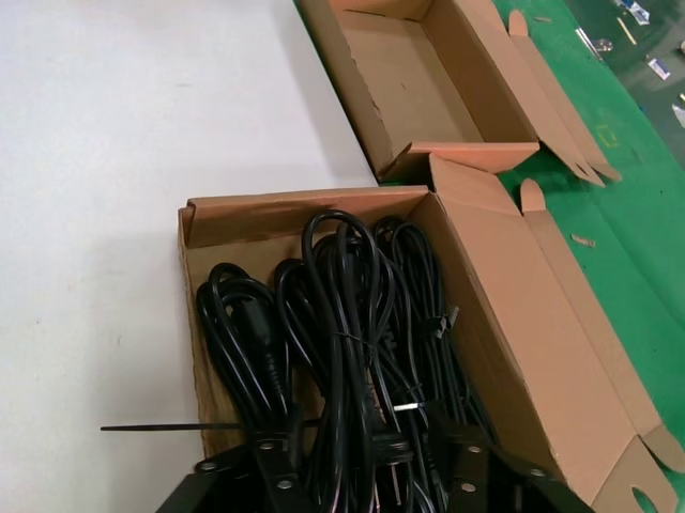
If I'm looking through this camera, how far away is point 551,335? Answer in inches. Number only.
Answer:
14.8
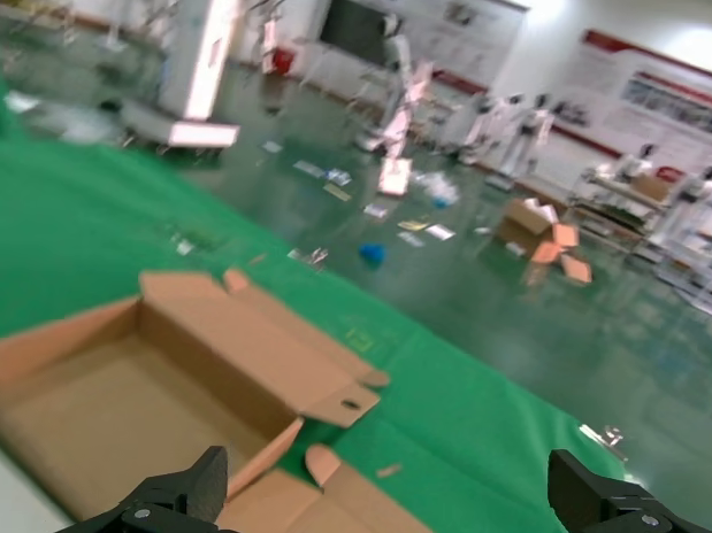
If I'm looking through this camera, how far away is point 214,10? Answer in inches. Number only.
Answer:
104.1
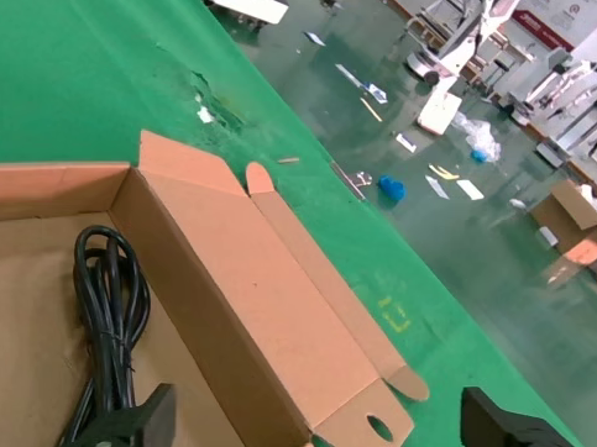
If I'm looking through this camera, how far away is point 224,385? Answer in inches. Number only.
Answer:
13.4
